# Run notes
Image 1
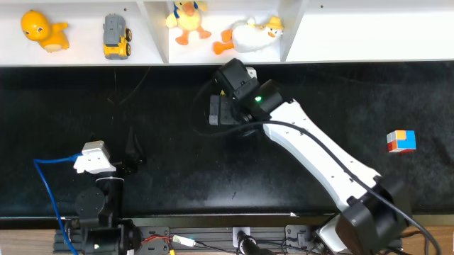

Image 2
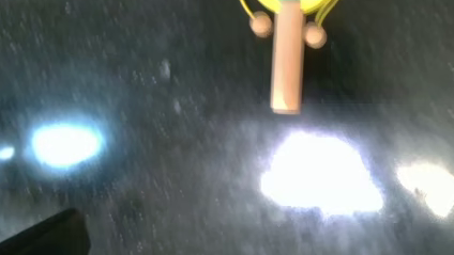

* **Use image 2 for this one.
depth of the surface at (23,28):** 23 cm
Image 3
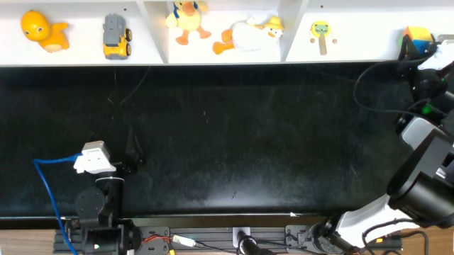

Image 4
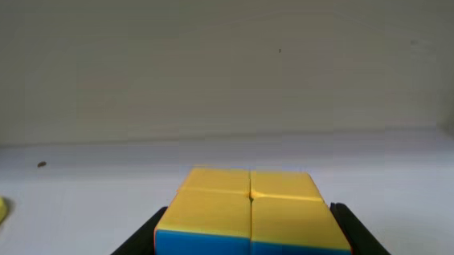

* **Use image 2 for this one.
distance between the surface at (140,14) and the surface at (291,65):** 10 cm
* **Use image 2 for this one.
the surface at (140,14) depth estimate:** 21 cm
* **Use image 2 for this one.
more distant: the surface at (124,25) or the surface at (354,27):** the surface at (124,25)
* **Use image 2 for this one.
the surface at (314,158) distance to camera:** 20 cm
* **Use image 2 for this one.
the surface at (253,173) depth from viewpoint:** 21 cm
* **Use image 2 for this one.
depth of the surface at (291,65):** 17 cm
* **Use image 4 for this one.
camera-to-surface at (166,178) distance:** 25 cm
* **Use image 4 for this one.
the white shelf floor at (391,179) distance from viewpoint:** 23 cm
